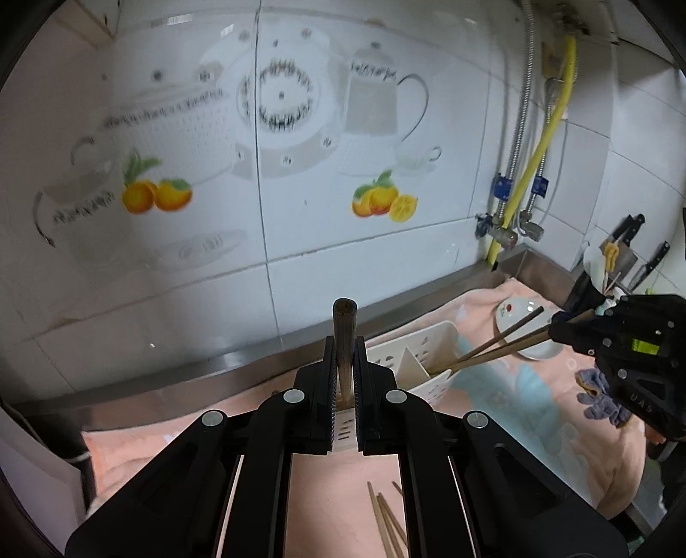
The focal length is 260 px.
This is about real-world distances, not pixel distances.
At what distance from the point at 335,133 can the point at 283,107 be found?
58mm

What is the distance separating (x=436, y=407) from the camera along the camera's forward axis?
0.358m

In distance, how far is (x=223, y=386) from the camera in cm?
28.3

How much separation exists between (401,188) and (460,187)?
12.2 centimetres

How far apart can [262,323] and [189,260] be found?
0.120 metres

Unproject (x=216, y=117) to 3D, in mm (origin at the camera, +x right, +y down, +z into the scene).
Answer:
(-103, -128, 165)

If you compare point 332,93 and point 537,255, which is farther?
point 537,255

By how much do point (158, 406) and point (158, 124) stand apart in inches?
12.41

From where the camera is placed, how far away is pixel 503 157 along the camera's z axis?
0.370m

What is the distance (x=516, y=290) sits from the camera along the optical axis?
1.764 ft

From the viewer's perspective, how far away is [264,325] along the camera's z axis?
0.307 metres

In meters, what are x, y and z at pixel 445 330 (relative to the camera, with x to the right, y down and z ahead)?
(0.130, 0.068, 0.322)

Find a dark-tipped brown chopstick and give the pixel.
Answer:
(344,338)

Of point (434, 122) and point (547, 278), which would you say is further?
point (547, 278)

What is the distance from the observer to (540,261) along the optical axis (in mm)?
553

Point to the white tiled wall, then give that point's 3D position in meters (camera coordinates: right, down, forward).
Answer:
(300,266), at (-0.050, -0.012, 0.288)

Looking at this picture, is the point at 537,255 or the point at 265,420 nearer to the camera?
the point at 265,420

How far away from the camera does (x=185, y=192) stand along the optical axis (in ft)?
0.605

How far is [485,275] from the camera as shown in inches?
19.52
